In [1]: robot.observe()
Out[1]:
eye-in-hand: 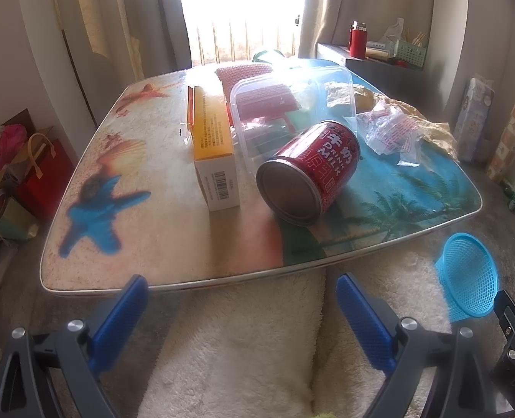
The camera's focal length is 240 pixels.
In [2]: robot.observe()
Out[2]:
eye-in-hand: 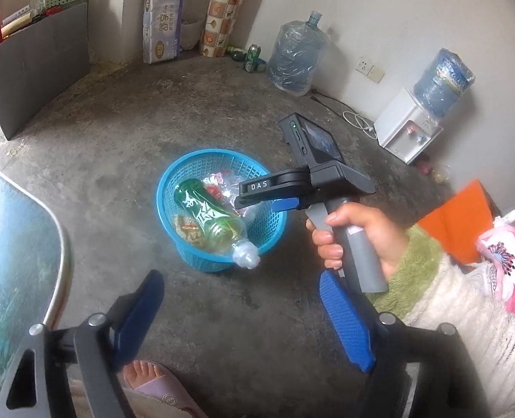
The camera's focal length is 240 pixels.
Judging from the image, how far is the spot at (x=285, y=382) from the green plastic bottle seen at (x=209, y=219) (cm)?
45.9
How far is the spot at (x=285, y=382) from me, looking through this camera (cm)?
47.9
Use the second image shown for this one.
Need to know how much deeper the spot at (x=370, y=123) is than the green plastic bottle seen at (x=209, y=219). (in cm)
93.5
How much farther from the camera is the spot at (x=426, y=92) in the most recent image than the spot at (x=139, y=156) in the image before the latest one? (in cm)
62.9
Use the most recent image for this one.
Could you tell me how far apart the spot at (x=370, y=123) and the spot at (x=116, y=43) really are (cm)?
154.1
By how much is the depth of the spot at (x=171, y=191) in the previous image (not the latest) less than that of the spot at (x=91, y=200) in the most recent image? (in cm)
30.7
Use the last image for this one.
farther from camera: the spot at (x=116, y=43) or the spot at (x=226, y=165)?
spot at (x=116, y=43)
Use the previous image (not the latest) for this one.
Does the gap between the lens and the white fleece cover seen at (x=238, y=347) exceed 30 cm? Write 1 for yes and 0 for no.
0
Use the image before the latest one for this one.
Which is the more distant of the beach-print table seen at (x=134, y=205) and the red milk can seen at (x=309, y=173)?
beach-print table
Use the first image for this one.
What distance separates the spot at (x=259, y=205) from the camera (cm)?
22.6
